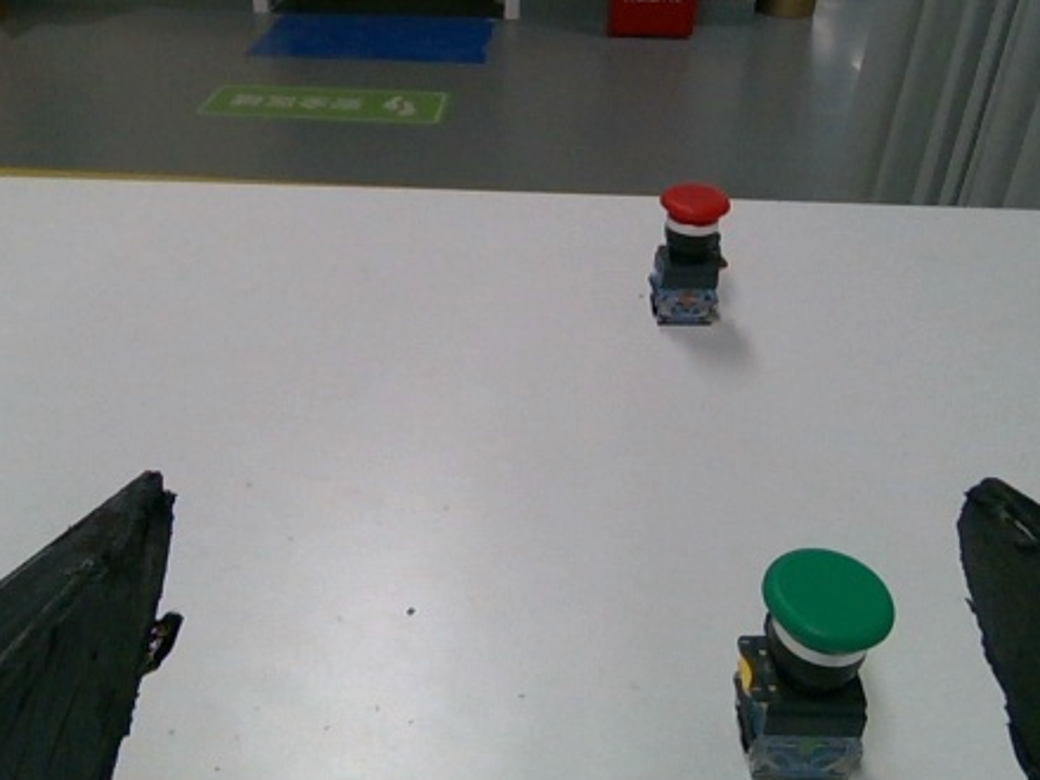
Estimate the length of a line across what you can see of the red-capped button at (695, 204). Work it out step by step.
Physical size ~ 3.5 cm
Edges: (663, 204), (729, 204)
Size in pixels = 729 - 663 = 66 px
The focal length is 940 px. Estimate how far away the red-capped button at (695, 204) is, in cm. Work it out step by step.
Distance from the camera = focal length * physical size / size in pixels = 940 * 3.5 / 66 = 49.8 cm
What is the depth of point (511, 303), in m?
0.555
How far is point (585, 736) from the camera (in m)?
0.316
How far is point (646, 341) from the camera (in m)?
0.524
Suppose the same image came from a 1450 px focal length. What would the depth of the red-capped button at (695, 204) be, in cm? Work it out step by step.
Distance from the camera = focal length * physical size / size in pixels = 1450 * 3.5 / 66 = 76.9 cm
